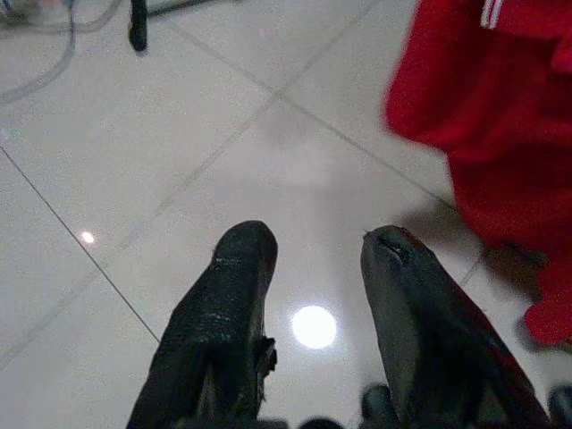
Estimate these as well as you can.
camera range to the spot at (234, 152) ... 81 centimetres.
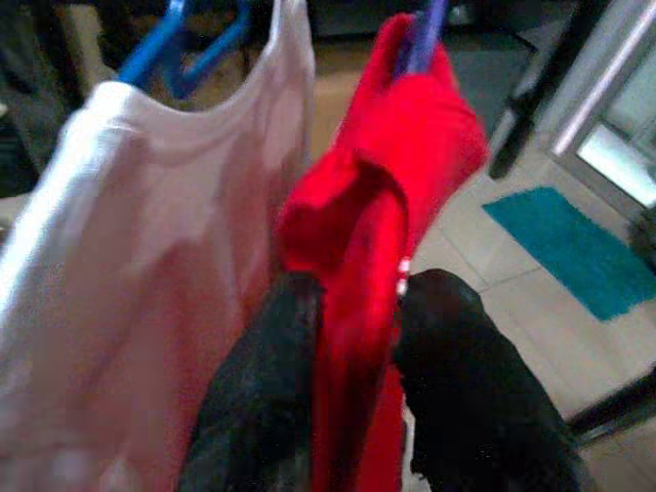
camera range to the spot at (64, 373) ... 10 centimetres.
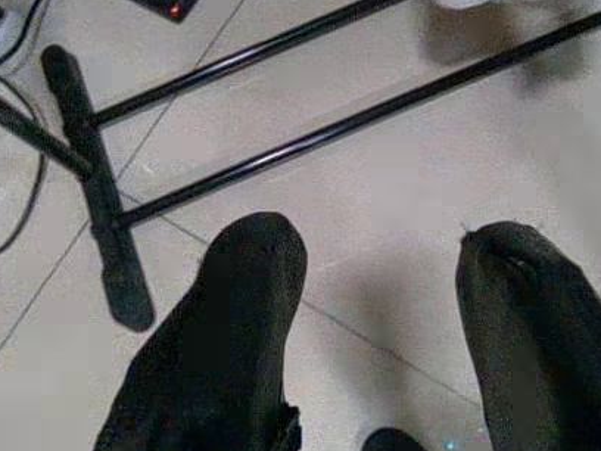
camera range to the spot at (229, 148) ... 74 centimetres.
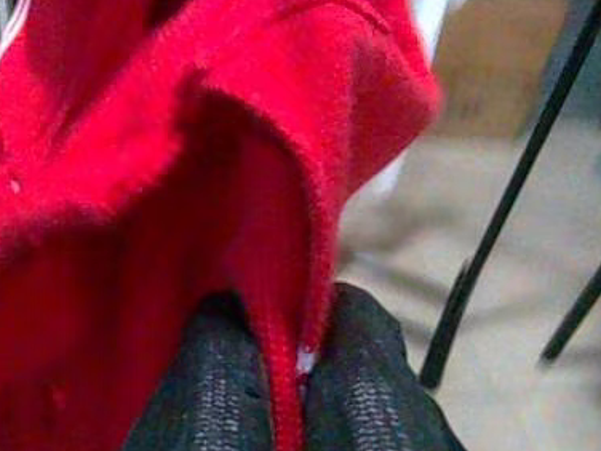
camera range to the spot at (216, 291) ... 8 centimetres.
